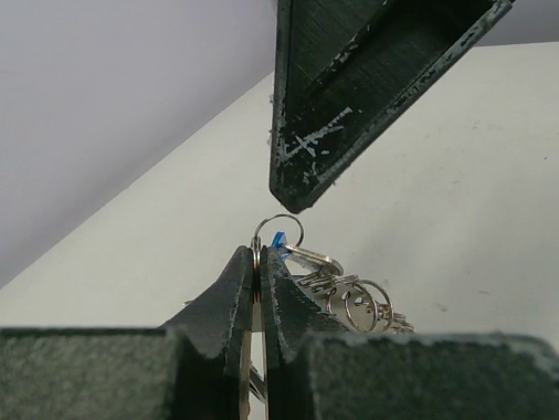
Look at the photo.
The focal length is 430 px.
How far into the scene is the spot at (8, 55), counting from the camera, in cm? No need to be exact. Somewhere near 55 cm.
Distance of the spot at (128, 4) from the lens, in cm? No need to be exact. Depth: 64 cm.
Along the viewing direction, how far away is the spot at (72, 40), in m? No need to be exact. It's roughly 0.59 m from the lens.
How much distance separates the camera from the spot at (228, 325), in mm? About 81 mm from the camera.
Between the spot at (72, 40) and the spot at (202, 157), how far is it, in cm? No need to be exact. Around 25 cm.
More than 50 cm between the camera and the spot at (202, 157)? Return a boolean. true
